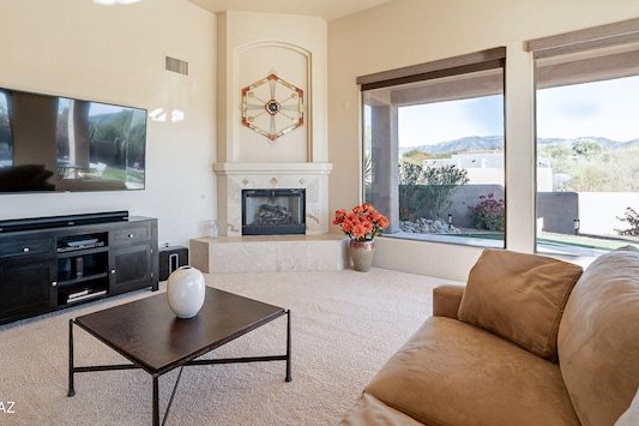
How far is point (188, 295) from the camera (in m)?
1.889
